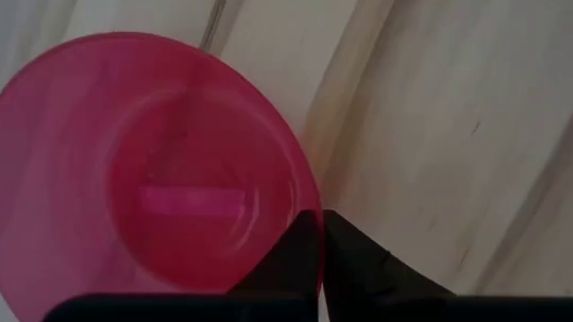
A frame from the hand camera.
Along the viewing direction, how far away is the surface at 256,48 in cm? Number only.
14.6
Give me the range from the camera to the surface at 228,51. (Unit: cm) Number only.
14.8
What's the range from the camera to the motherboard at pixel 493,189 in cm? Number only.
No motherboard in this image.
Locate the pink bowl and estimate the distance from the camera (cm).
152,179, 13.4cm
